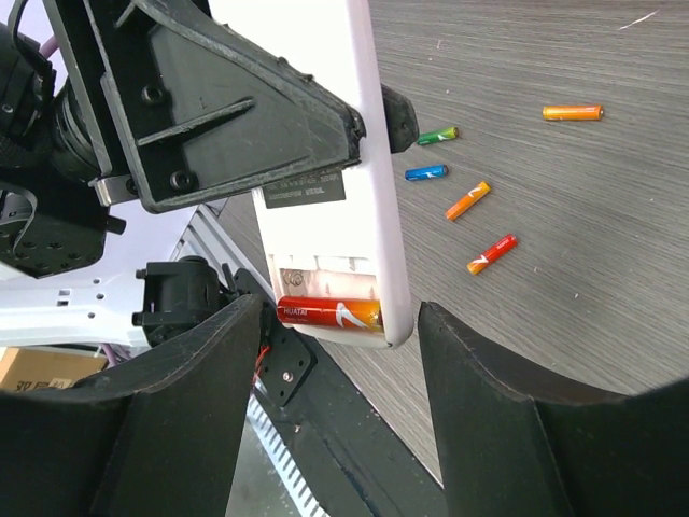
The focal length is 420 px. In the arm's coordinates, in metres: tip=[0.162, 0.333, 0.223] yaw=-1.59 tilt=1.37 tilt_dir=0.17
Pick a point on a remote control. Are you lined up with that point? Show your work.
Remote control: at (323, 232)
Spot straight below the gripper: (338, 309)
Offset right in the image ~ 0.017 m (measured parallel to the ground, though from here the point appears left of the landing spot)
Offset up in the image ~ 0.015 m
Image right, in the arm's axes = (cos(yaw), sin(yaw)) = (cos(-1.59), sin(-1.59)) = (-0.019, -1.000)
Image up, in the arm's axes = (-sin(yaw), cos(yaw)) = (1.000, -0.019)
Move = offset right * image right + offset up * image up = 0.017 * (-0.019, -1.000) + 0.015 * (1.000, -0.019) = (0.015, -0.017) m
Goal = tip + move = (0.162, 0.333) + (0.015, -0.017) = (0.177, 0.316) m
Length of the move = sqrt(0.015**2 + (-0.017)**2) = 0.023 m
Lined up (within 0.02 m)? 0.023 >= 0.02, so no
